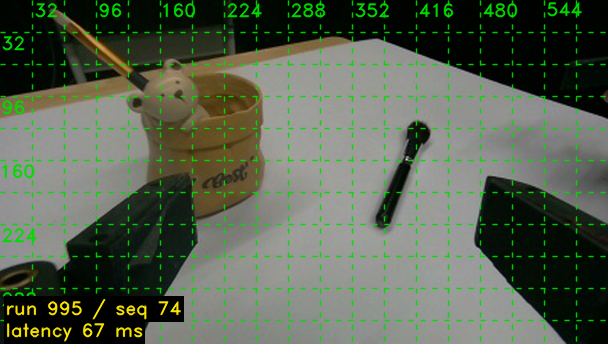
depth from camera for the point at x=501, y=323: Around 179mm.
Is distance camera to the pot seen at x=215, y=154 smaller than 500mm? Yep.
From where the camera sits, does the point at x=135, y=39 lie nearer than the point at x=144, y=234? Nope.
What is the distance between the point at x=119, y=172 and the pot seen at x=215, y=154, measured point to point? Around 112mm.
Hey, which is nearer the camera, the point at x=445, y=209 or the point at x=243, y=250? The point at x=243, y=250.
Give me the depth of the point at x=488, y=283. Around 200mm.
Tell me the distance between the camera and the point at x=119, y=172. Around 251mm.
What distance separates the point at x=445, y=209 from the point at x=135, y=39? Around 1669mm.
